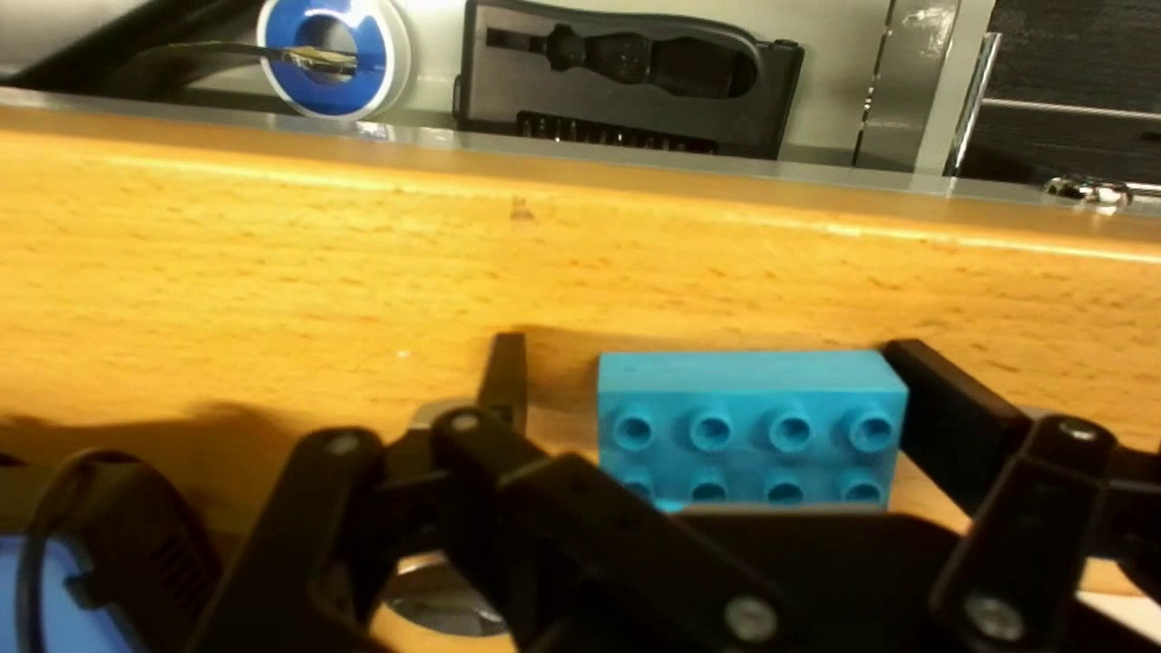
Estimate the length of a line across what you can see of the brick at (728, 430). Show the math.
Actual span ≈ 6.4 cm
Edge pixels: (598, 432), (902, 429)
Apparent span = √((902 - 598)² + (432 - 429)²) = 304 px
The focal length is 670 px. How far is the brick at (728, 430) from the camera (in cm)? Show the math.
Distance from the camera = focal length · actual span / apparent span = 670 · 6.4 / 304 = 14.1 cm
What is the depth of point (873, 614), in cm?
7.8
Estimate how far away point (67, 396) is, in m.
0.183
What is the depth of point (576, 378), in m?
0.167
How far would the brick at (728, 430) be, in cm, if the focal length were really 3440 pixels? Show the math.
Distance from the camera = focal length · actual span / apparent span = 3440 · 6.4 / 304 = 72.4 cm
